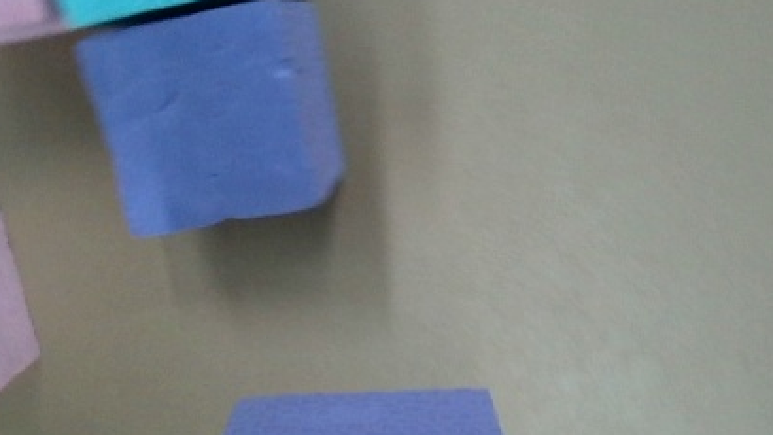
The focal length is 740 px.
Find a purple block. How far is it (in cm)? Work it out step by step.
Pixel: (210, 99)
Endpoints: (193, 15), (233, 215)
Span in the image = √((233 − 193)² + (215 − 15)²) = 204 px
Actual span ≈ 5.7 cm
Distance from the camera = focal length × actual span ÷ span in the image = 740 × 5.7 ÷ 204 = 20.7 cm
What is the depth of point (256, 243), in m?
0.279
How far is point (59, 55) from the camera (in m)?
0.257
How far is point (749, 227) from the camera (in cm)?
27.3
